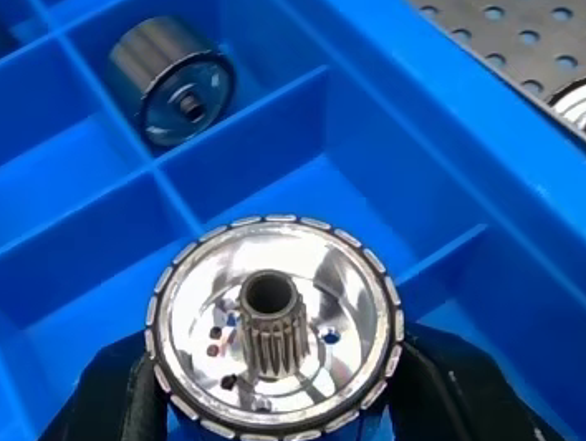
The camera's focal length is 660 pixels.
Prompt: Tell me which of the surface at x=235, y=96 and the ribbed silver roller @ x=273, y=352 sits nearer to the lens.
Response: ribbed silver roller @ x=273, y=352

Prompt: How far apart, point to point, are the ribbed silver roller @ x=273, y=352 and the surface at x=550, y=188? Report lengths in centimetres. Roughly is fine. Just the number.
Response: 6

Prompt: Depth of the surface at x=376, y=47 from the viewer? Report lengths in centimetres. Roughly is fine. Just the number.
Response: 14

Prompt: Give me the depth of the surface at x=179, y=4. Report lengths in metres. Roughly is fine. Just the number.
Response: 0.19

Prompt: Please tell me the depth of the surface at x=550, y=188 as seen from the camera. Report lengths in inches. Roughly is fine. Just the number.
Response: 5

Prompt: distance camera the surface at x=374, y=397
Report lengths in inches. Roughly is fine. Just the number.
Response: 4

